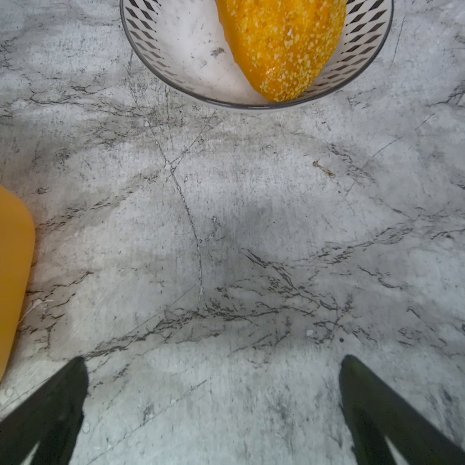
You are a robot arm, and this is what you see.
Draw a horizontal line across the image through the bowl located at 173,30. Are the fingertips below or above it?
below

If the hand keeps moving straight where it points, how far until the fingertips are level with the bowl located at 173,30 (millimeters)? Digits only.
219

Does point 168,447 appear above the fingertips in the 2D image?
no

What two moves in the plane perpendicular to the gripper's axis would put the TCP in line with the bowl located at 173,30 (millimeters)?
39 to the left, 130 up

